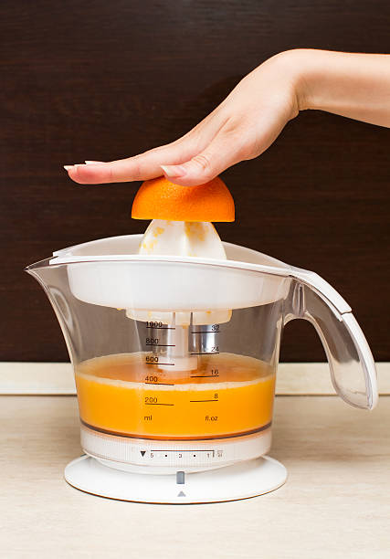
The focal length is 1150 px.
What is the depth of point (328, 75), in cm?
89.8
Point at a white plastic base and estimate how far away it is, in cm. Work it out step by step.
Location: (178, 483)
Edges: (68, 481), (284, 481)
Apparent size = 284 - 68 = 216 px
Real size: about 15.0 cm
Depth = focal length * real size / apparent size = 1150 * 15.0 / 216 = 79.9 cm
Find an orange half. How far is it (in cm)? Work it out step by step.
Location: (184, 201)
Edges: (133, 201), (233, 203)
Apparent size = sqrt((233 - 133)^2 + (203 - 201)^2) = 100 px
Real size: about 7.0 cm
Depth = focal length * real size / apparent size = 1150 * 7.0 / 100 = 80.5 cm
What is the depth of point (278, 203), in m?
1.12
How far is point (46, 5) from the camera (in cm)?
110.0
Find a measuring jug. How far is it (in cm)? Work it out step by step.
Location: (188, 363)
Edges: (73, 366), (372, 363)
Apparent size = sqrt((372 - 73)^2 + (366 - 363)^2) = 299 px
Real size: about 20.8 cm
Depth = focal length * real size / apparent size = 1150 * 20.8 / 299 = 80.0 cm
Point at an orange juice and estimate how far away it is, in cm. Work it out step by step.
Location: (176, 395)
Edges: (78, 395), (271, 397)
Apparent size = sqrt((271 - 78)^2 + (397 - 395)^2) = 193 px
Real size: about 13.4 cm
Depth = focal length * real size / apparent size = 1150 * 13.4 / 193 = 79.8 cm
